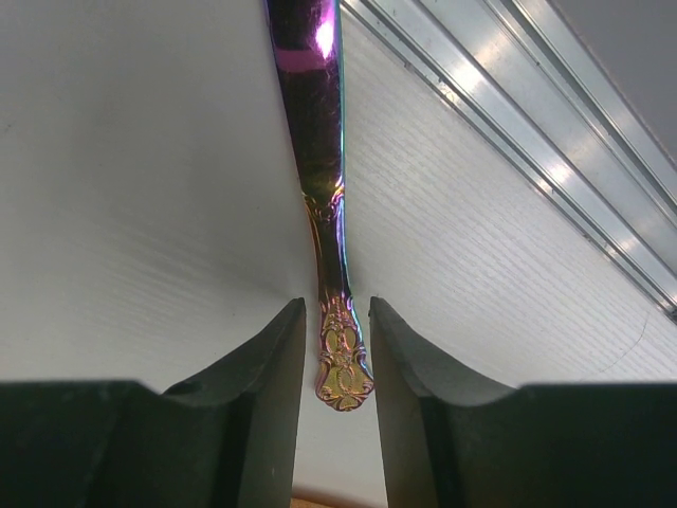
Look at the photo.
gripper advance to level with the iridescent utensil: 3.1 centimetres
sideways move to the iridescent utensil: 0.8 centimetres left
